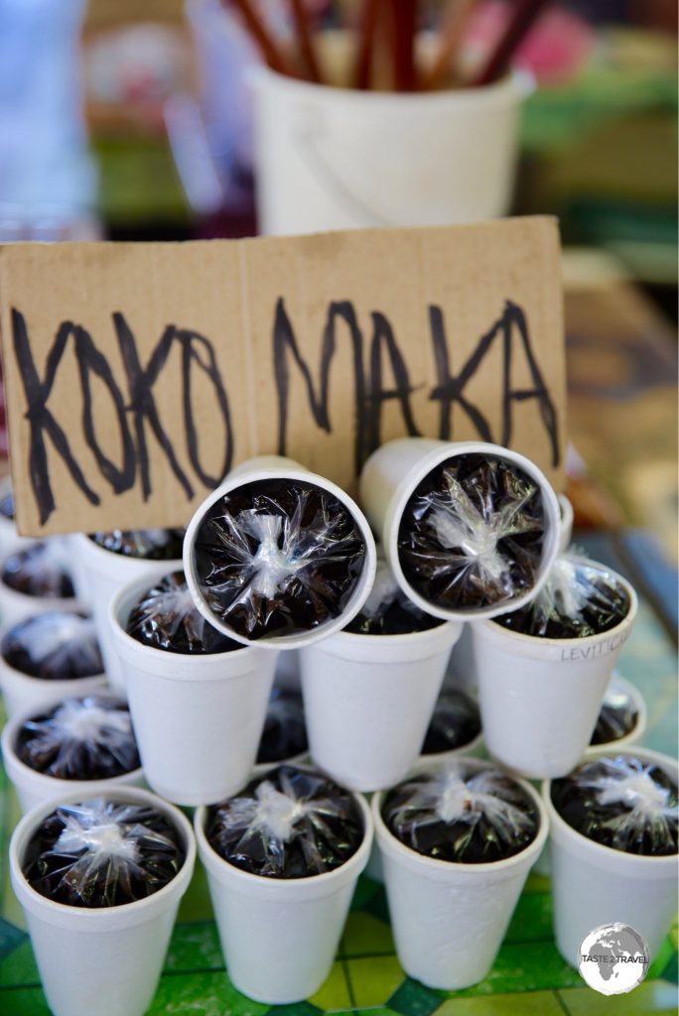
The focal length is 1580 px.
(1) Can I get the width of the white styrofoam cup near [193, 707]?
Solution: Roughly 0.069 metres.
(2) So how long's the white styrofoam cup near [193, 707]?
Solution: Roughly 0.107 metres.
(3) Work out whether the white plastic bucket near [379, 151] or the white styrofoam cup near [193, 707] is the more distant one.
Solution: The white plastic bucket.
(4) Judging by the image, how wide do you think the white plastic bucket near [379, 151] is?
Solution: Roughly 0.174 metres.
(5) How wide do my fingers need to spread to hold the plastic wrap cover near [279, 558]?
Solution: Roughly 0.074 metres.
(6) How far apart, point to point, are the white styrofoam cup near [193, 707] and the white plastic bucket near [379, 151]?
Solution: Roughly 0.466 metres.
